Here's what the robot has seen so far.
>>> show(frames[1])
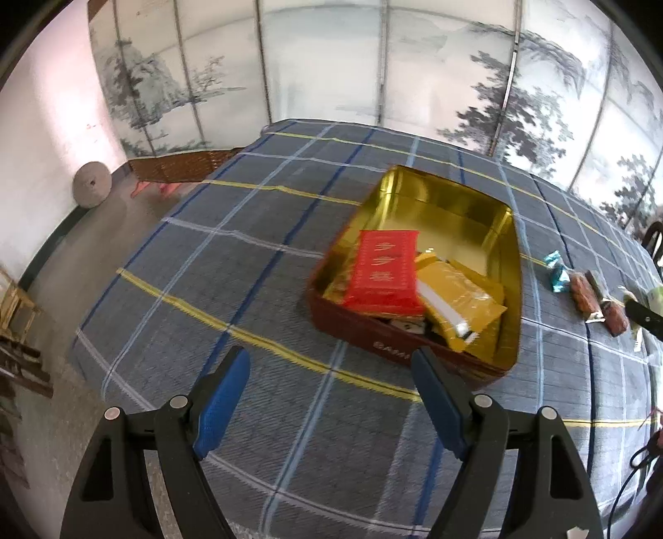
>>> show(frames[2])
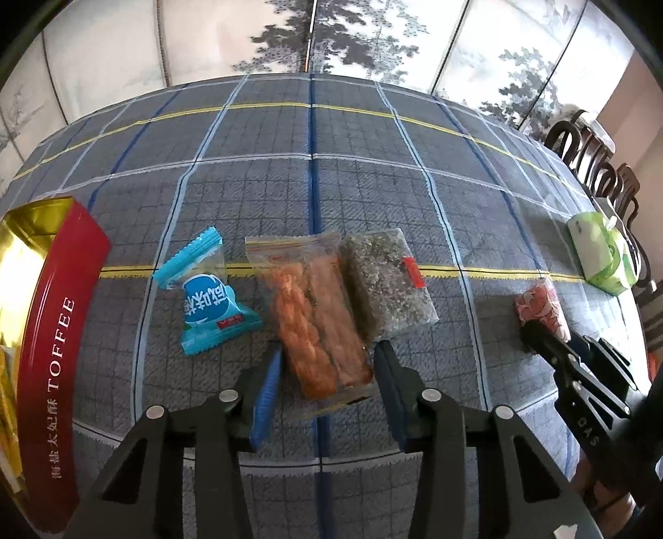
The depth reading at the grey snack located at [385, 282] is 12.2 centimeters.
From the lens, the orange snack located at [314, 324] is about 11.4 centimeters away.
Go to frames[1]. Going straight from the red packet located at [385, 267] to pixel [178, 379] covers 20.8 centimeters.
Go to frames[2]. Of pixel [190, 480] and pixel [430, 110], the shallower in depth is pixel [190, 480].
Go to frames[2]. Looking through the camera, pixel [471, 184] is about 22.0 centimeters away.
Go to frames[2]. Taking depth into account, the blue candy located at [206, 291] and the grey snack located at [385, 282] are 8.5 centimeters apart.
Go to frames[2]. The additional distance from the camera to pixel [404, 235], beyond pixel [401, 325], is 5.9 centimeters.
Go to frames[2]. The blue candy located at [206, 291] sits 11.0 centimeters from the camera.
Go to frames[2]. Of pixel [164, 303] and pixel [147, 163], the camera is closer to pixel [164, 303].
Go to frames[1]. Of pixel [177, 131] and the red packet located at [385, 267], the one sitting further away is pixel [177, 131].
